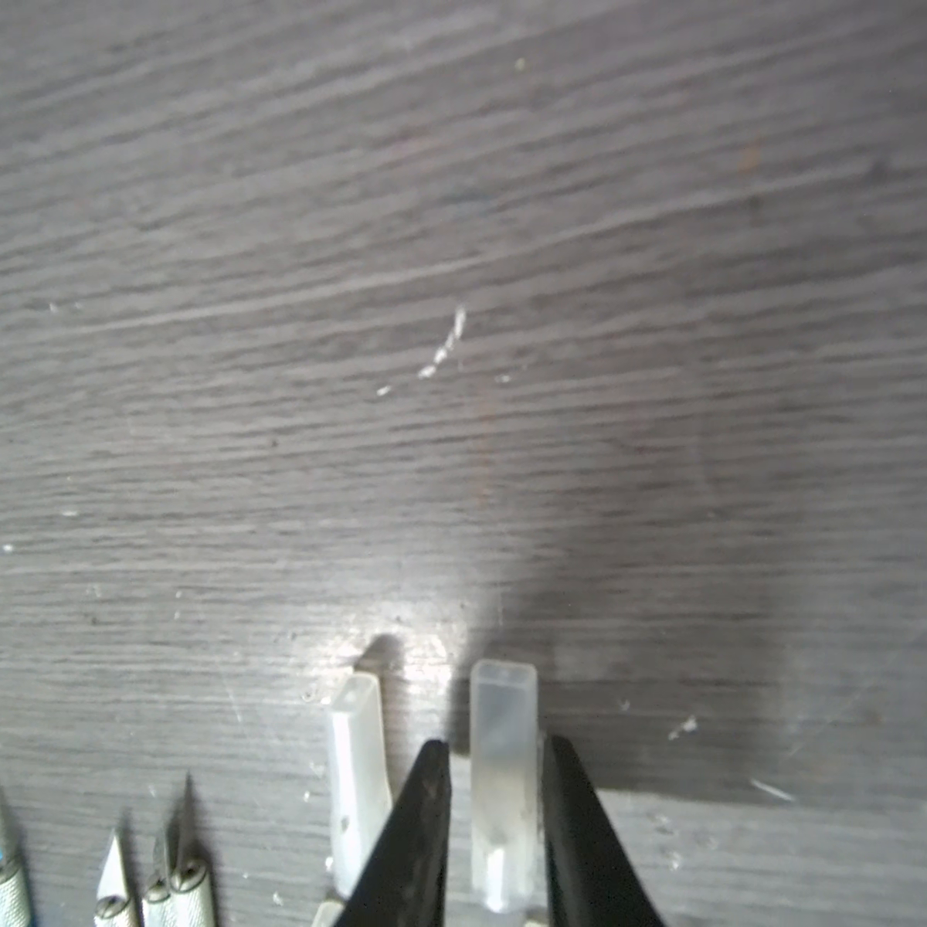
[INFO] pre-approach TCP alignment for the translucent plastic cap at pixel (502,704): Left by 0 cm; up by 1 cm.
